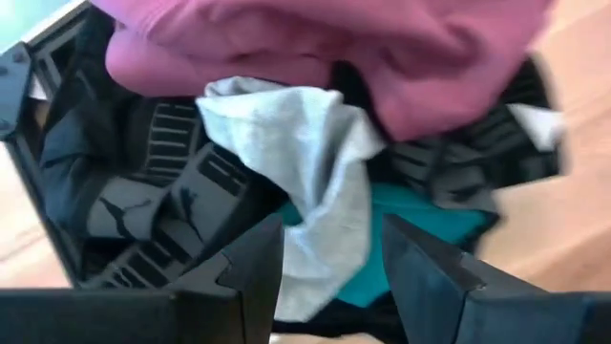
What is the depth gap between the gripper fingertips and the cloth at (435, 52), along the approach direction only? 3.4 centimeters along the approach axis.
What horizontal-and-vertical displacement aligns the gripper with the cloth at (435, 52)? The move is 4.0 centimeters right and 5.9 centimeters up.
